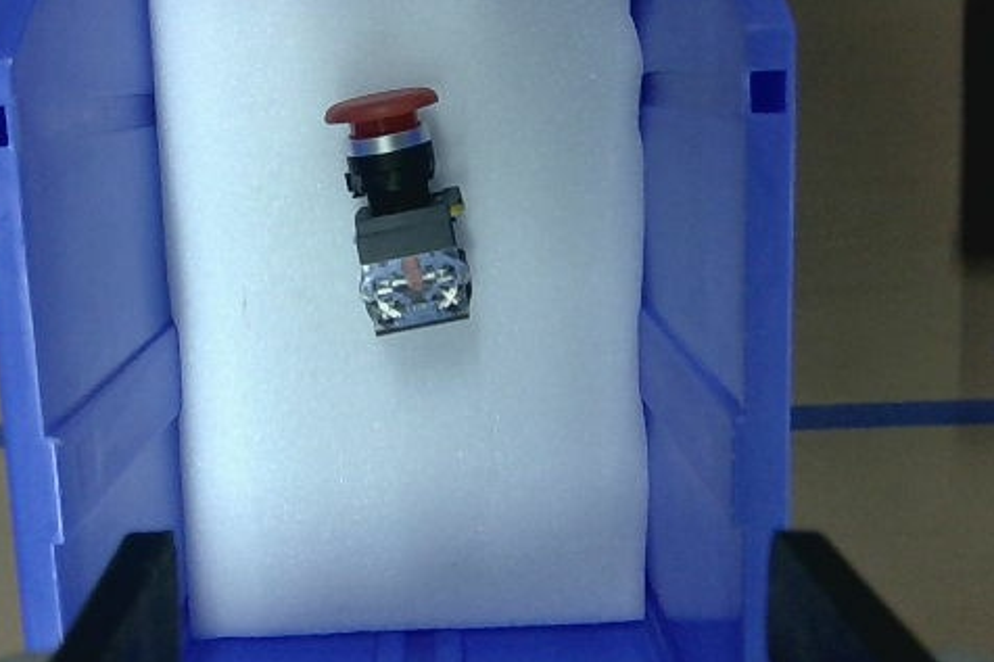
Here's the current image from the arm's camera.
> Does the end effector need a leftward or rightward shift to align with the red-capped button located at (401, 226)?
Left.
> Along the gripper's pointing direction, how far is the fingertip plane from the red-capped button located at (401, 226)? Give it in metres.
Roughly 0.161 m.
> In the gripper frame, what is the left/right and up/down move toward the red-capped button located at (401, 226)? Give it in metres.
Left by 0.015 m / up by 0.032 m.
